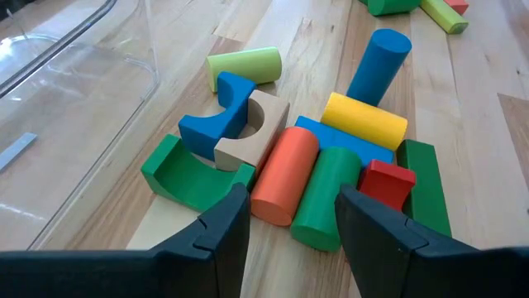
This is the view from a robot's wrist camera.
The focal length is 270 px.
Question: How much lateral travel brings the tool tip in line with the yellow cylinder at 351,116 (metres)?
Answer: 0.05 m to the right

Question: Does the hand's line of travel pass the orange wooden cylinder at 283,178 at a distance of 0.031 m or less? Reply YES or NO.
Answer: YES

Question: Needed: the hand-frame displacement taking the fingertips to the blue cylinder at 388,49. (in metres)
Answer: 0.08 m to the right, then 0.06 m up, then 0.11 m forward

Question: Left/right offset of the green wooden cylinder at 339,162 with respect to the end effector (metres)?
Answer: 0.03 m to the right

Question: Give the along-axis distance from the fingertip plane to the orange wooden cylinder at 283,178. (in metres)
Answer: 0.04 m

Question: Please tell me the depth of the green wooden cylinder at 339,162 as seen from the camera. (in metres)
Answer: 0.17 m

